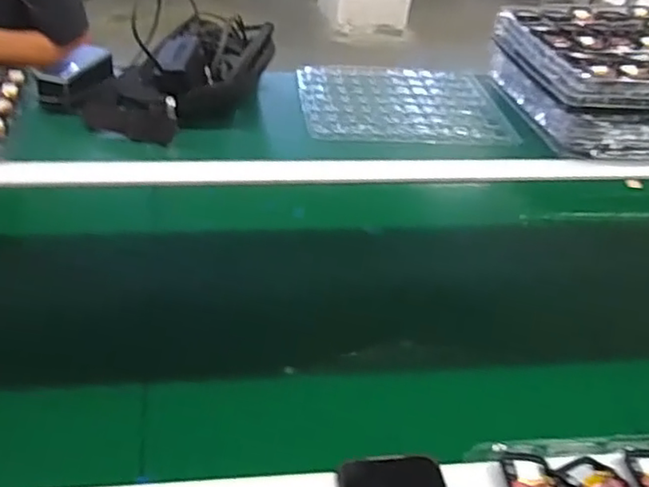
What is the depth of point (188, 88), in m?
0.846
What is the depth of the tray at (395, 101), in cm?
97.9
